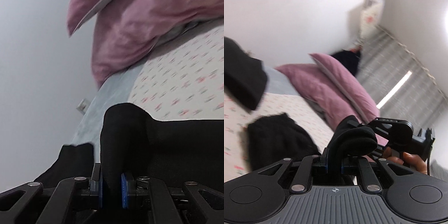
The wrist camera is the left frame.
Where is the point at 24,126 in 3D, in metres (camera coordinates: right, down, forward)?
(-0.487, 0.080, 1.120)

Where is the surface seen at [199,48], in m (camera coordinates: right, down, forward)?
(0.196, -0.143, 0.439)

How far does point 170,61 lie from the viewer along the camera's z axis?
508 mm

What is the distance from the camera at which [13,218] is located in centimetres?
5.7

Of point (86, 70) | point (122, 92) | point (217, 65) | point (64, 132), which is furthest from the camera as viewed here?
point (86, 70)

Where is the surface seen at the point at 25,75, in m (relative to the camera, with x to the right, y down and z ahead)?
(-0.504, -0.212, 1.168)

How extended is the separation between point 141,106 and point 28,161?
33.75 inches

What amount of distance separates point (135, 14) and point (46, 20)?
3.208 ft

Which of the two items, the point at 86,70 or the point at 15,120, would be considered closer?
the point at 15,120

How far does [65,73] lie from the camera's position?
1.31 m

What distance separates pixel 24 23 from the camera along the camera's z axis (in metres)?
1.21

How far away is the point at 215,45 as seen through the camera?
398 mm

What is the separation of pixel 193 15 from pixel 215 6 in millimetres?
67

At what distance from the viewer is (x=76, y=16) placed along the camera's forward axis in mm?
639

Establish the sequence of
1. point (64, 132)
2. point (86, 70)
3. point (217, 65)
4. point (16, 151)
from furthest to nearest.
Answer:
point (86, 70)
point (64, 132)
point (16, 151)
point (217, 65)

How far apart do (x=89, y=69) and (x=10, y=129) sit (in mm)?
645

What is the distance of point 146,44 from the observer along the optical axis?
59.1cm

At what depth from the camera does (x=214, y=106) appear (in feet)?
1.04

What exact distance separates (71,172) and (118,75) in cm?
37.1

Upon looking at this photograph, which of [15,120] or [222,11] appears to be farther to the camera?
[15,120]

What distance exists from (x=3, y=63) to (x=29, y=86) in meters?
0.21

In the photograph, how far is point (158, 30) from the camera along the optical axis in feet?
1.73

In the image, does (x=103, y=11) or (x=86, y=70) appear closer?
(x=103, y=11)
